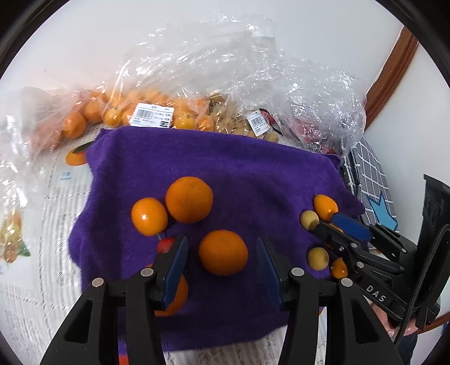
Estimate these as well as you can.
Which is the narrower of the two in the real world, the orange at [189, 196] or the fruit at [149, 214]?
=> fruit
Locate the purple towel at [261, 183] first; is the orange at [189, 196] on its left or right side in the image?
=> left
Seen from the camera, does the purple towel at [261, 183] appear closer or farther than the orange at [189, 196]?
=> farther
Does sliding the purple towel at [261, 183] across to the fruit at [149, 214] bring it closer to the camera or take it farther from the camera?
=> closer
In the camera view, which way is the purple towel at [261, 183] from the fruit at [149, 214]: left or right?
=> right
